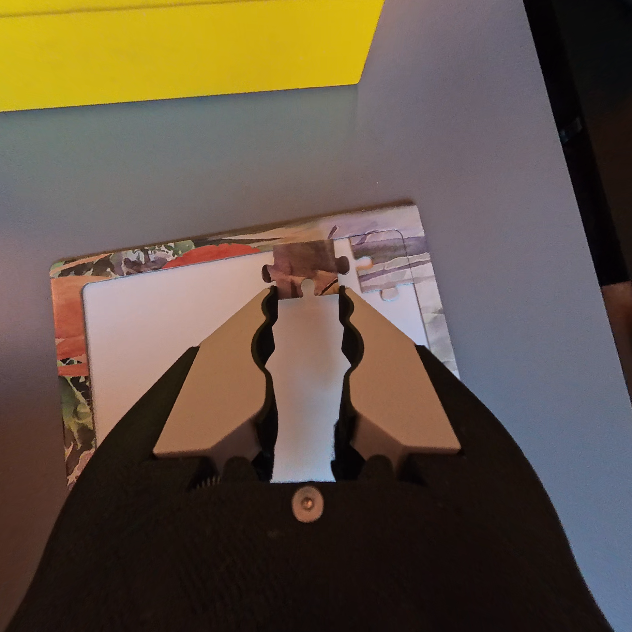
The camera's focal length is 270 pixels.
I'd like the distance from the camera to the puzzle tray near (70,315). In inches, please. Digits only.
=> 6.0
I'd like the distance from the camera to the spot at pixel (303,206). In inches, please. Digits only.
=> 6.5
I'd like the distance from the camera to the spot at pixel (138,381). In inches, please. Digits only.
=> 5.9
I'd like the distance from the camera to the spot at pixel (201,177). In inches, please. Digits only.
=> 6.5
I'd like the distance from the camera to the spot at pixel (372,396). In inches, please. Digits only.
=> 3.0
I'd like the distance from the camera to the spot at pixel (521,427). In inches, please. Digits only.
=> 6.1
